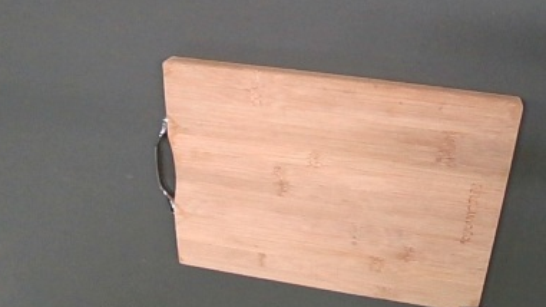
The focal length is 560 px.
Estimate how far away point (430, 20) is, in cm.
47.5
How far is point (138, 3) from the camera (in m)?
0.516
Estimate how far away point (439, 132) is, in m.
0.499
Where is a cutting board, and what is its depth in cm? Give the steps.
Pixel: (340, 204)
Opposite edges: (174, 164), (501, 205)
Apparent span = √((501 − 174)² + (205 − 164)²) = 330 px
True span ≈ 32.5 cm
Distance from the camera = focal length × true span ÷ apparent span = 560 × 32.5 ÷ 330 = 55.2 cm
